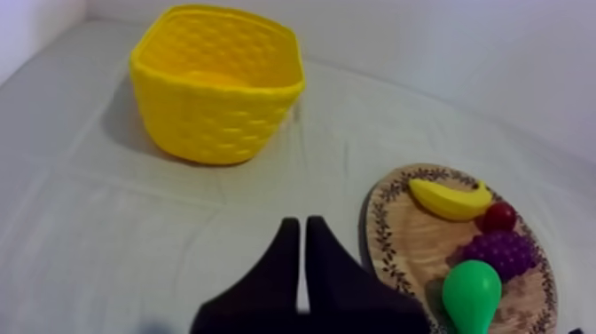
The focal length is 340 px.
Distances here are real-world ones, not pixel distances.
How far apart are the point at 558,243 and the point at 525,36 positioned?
0.46 m

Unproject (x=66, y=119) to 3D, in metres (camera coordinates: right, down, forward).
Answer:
(-0.313, -0.069, 0.387)

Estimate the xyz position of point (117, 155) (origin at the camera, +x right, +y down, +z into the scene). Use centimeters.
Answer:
(-21.5, -1.8, 37.1)

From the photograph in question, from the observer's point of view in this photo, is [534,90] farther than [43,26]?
Yes

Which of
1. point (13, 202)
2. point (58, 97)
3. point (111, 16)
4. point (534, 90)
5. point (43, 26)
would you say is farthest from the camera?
point (534, 90)

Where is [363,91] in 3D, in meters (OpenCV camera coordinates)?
(0.129, -0.154, 0.649)

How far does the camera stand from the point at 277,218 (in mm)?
370

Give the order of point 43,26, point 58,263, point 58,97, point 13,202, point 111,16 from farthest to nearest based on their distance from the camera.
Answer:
point 111,16, point 43,26, point 58,97, point 13,202, point 58,263

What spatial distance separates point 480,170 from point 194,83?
1.659 feet

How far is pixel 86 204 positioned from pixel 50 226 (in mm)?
48

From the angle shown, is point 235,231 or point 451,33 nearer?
point 235,231

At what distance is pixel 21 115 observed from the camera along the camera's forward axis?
1.207 ft

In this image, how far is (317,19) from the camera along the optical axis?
62.3cm

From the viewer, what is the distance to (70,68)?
469 mm

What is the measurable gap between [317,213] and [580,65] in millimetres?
820

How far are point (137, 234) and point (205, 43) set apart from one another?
0.31 metres

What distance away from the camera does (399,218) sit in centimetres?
40.6

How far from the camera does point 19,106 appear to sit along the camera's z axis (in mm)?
377

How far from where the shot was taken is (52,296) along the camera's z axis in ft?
0.75

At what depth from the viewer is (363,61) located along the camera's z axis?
68.1 cm

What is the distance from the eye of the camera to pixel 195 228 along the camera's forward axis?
332 mm

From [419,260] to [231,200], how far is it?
0.23m

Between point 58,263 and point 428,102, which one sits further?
point 428,102
